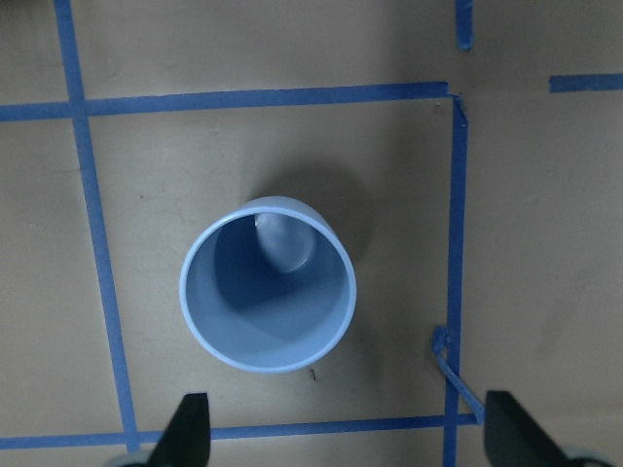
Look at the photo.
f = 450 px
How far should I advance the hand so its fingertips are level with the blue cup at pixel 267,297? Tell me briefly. About 12.0 cm along the axis.
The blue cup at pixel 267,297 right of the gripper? No
